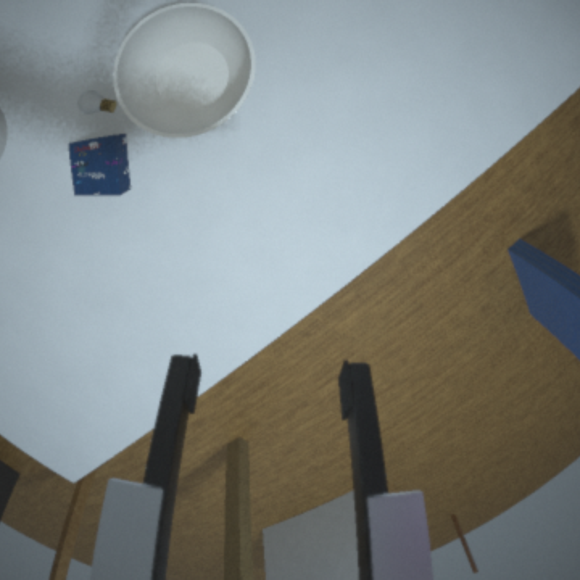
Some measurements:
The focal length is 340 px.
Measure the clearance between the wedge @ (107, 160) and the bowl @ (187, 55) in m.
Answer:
0.031 m
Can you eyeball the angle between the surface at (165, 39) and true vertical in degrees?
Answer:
35°
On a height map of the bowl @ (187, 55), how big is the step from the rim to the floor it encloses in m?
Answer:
0.052 m
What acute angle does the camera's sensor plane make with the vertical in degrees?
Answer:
62°
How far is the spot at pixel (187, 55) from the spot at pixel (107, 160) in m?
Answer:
0.133 m
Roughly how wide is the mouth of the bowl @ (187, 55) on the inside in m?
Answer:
0.119 m
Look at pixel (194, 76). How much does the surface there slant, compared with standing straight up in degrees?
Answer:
90°
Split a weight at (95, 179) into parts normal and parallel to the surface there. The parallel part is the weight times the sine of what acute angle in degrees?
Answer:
25°
